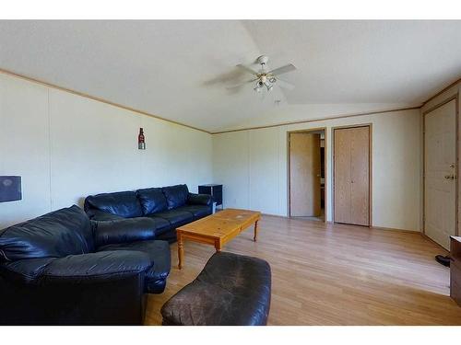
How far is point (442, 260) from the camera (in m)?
2.29
